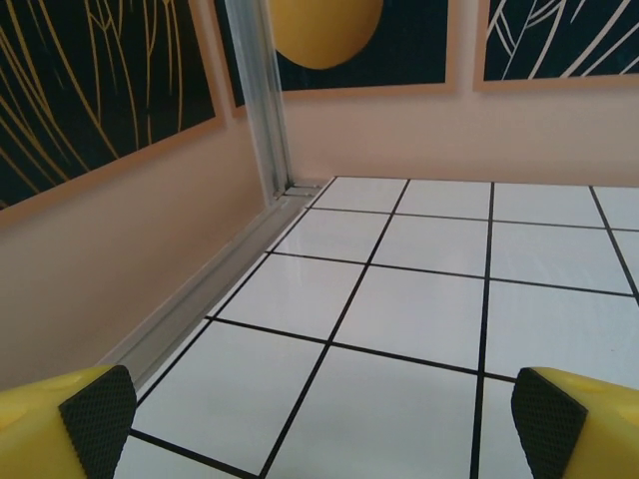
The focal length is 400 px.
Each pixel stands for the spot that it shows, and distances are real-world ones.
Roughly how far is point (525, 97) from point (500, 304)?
0.870 ft

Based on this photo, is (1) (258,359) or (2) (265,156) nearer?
(1) (258,359)

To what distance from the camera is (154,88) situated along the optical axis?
0.38m

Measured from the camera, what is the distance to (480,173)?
1.605 ft

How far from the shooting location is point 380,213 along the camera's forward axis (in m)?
0.44

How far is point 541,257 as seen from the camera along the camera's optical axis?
332mm

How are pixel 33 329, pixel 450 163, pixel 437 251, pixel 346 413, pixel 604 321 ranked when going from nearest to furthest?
1. pixel 346 413
2. pixel 604 321
3. pixel 33 329
4. pixel 437 251
5. pixel 450 163

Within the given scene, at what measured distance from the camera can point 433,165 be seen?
0.51 meters

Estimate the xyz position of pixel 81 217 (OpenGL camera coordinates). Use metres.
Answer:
(-0.192, 0.020, -0.318)

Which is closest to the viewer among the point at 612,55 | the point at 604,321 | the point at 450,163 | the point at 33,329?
the point at 604,321

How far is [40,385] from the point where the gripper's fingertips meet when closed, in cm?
6.0

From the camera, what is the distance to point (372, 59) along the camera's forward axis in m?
0.47

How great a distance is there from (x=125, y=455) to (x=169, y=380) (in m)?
0.06

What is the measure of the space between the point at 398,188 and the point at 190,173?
9.73 inches

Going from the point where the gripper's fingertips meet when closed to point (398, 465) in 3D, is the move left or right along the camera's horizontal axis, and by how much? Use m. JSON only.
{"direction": "right", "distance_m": 0.040}

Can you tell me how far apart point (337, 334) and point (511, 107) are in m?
0.34

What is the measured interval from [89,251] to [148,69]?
18.0cm

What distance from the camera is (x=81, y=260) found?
319mm

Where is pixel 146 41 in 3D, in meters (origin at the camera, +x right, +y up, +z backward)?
(-0.160, 0.187, -0.365)

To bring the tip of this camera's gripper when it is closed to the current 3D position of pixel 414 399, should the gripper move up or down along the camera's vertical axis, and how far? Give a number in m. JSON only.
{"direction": "down", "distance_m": 0.059}

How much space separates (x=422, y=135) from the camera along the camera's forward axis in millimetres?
493

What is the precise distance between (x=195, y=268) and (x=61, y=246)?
156 mm

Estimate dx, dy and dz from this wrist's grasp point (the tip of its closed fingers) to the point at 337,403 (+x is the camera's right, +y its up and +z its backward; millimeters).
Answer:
(11, -62, -141)

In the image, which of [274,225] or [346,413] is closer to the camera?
[346,413]

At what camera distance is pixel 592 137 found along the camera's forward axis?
426 millimetres

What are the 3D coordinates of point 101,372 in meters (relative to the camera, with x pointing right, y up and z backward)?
(-0.047, -0.028, -0.084)

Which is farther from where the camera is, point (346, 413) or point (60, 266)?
point (60, 266)
